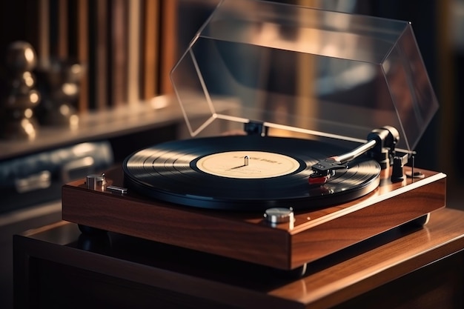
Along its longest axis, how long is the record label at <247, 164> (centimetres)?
12

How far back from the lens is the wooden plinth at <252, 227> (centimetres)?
148

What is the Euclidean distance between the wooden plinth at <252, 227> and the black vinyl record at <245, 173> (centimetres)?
16

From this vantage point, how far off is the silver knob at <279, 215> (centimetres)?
147

